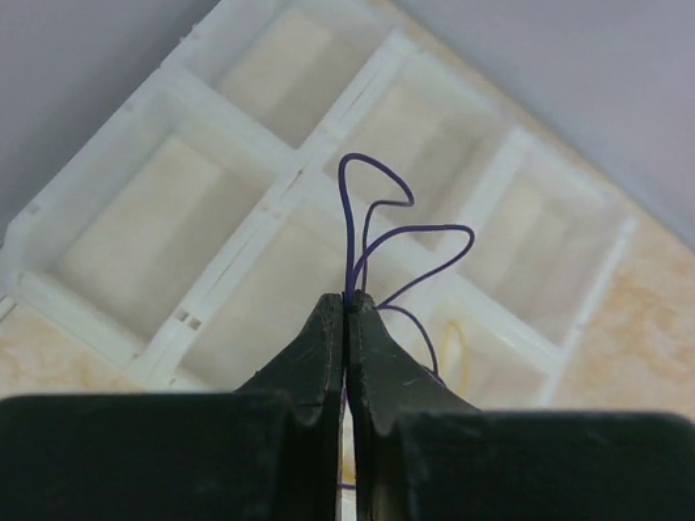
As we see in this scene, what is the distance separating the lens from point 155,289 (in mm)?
393

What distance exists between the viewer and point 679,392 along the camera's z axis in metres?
0.493

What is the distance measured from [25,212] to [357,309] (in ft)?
0.902

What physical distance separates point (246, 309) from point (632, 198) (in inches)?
15.88

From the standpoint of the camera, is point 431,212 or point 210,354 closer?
point 210,354

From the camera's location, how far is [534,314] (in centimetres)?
45.2

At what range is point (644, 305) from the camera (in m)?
0.499

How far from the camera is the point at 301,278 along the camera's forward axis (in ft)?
1.383

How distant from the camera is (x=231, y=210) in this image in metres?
0.416

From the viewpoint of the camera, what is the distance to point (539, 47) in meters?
0.450

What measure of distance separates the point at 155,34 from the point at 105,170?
0.124 meters

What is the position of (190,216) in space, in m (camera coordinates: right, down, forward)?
(-0.126, -0.035, 0.407)

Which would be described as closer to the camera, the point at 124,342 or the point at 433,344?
the point at 124,342

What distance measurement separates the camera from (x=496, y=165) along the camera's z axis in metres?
0.396

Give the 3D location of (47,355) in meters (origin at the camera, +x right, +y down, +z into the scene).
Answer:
(-0.219, 0.069, 0.373)

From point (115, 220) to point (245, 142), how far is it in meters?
0.126

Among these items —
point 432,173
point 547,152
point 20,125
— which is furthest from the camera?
point 432,173

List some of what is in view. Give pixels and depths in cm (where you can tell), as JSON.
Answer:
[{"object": "thin purple cable", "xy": [350, 244]}, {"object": "white tray", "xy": [246, 143], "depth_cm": 35.4}, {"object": "yellowish strand", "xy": [466, 363]}]
